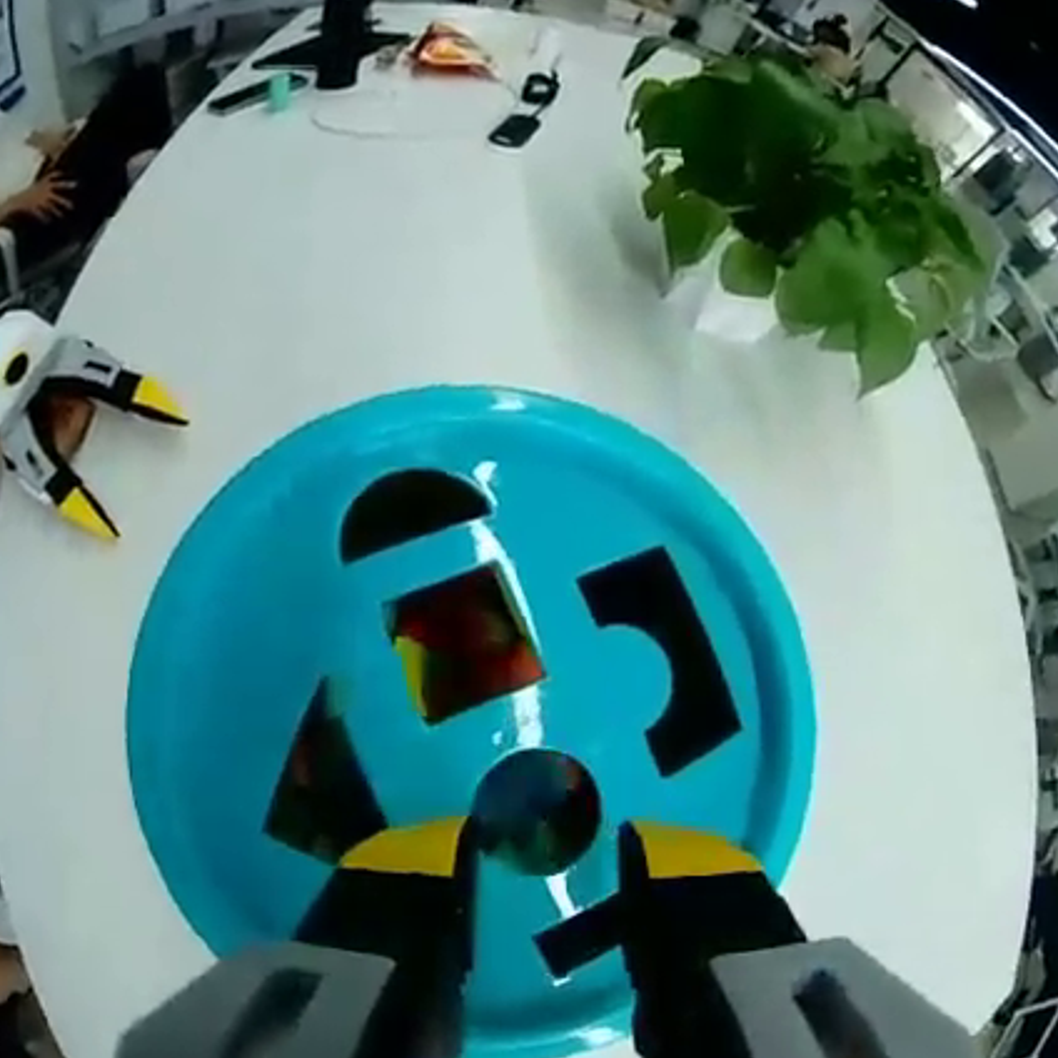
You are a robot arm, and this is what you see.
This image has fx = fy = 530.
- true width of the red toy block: 3.4 centimeters
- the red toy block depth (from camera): 13.5 centimeters
